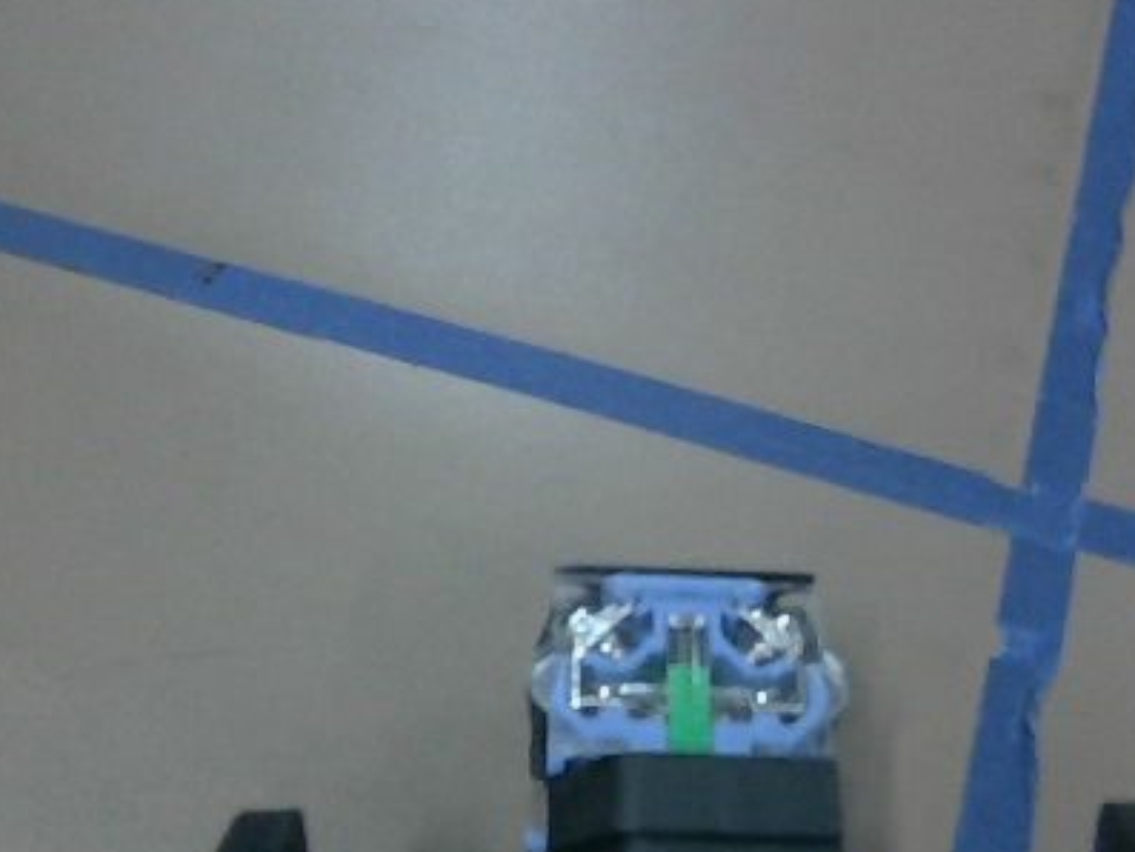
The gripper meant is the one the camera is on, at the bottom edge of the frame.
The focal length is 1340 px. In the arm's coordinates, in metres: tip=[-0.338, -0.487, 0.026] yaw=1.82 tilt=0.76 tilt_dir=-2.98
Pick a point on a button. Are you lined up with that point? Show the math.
Button: pixel (687, 801)
Where the gripper would land if lowered straight down: (696, 848)
Error right in the image ~ -0.003 m
Error up in the image ~ 0.002 m
Image right, in the arm's axes = (cos(yaw), sin(yaw)) = (cos(1.82), sin(1.82)) = (-0.247, 0.969)
Image up, in the arm's axes = (-sin(yaw), cos(yaw)) = (-0.969, -0.247)
Move = error right * image right + error up * image up = -0.003 * (-0.247, 0.969) + 0.002 * (-0.969, -0.247) = (-0.001, -0.003) m
New position = tip + move = (-0.338, -0.487) + (-0.001, -0.003) = (-0.339, -0.490) m
Length of the move = sqrt((-0.001)**2 + (-0.003)**2) = 0.003 m
Lined up (within 0.02 m)? 0.003 < 0.02, so yes
